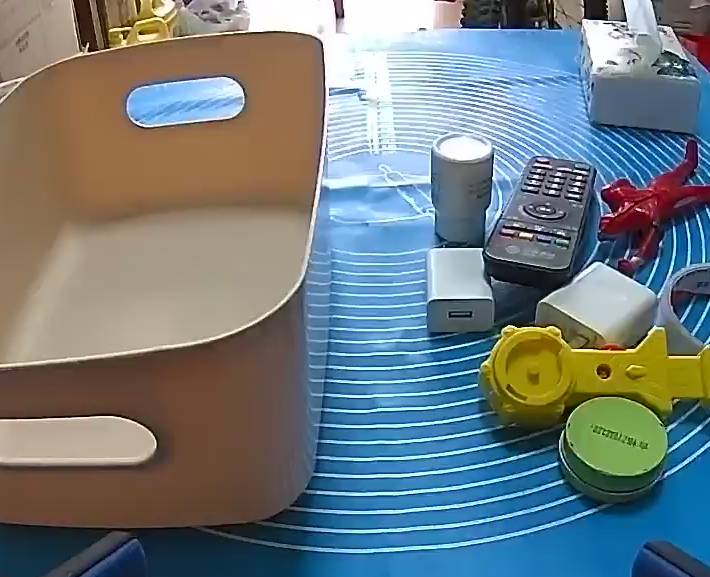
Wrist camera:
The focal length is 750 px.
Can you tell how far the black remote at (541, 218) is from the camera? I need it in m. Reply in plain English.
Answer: By my estimate, the black remote at (541, 218) is 0.431m from the camera.
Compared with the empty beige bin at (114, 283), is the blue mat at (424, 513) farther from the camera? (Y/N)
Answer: N
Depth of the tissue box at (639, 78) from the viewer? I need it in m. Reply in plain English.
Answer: The tissue box at (639, 78) lies at roughly 0.552m from the camera.
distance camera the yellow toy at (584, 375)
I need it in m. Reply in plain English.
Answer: The depth at the yellow toy at (584, 375) is 0.336m.
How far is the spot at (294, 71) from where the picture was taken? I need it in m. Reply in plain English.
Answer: From the lens, the spot at (294, 71) is about 0.464m away.
